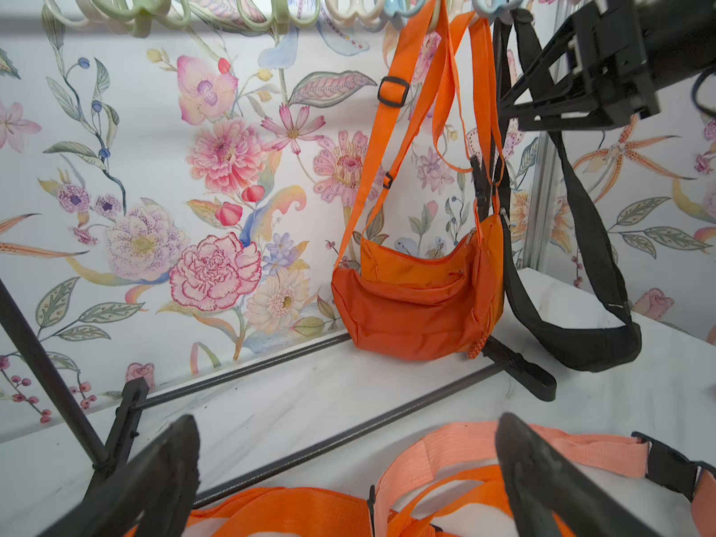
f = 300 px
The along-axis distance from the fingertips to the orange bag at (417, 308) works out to 34 cm.
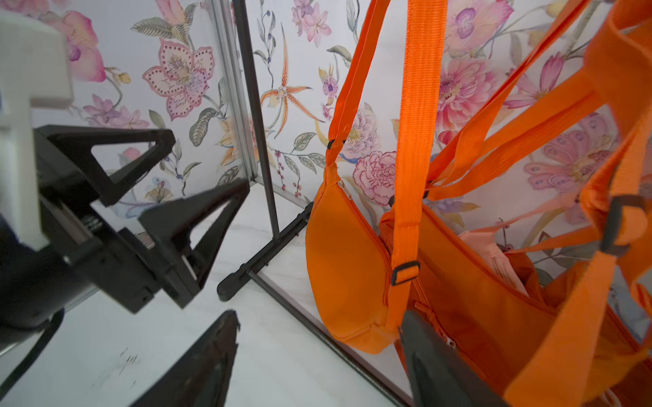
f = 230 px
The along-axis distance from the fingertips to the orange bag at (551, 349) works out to 3 cm.
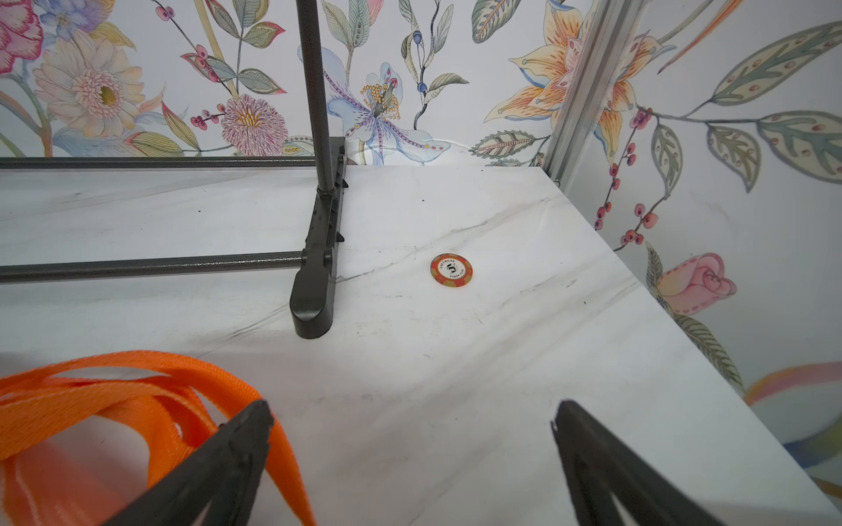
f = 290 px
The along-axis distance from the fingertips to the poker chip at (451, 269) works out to 18 cm.
